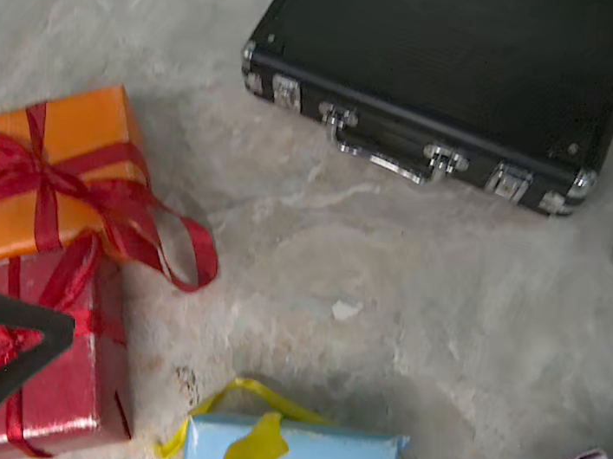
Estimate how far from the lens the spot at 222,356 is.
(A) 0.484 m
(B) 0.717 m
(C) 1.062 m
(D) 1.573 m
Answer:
A
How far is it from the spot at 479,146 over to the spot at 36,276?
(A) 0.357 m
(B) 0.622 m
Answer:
A
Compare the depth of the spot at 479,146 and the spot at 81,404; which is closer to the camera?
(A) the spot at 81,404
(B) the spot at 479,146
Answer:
A
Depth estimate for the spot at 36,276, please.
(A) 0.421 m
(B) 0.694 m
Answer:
A
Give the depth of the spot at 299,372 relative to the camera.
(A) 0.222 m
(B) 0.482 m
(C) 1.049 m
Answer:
B
